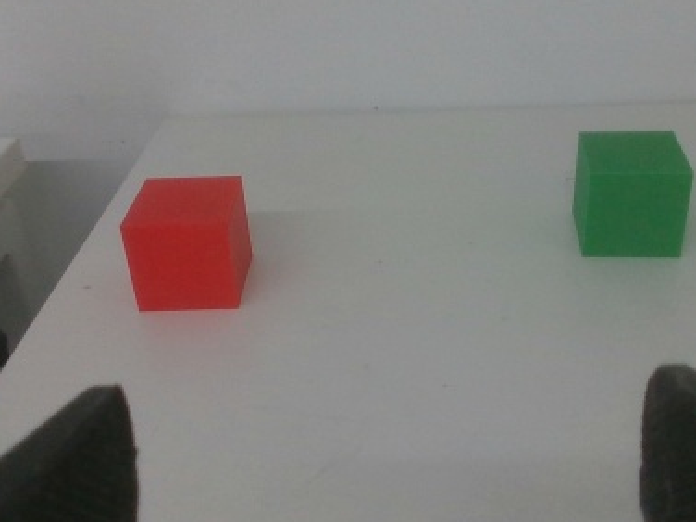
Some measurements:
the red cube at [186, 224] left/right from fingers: Left 4 inches.
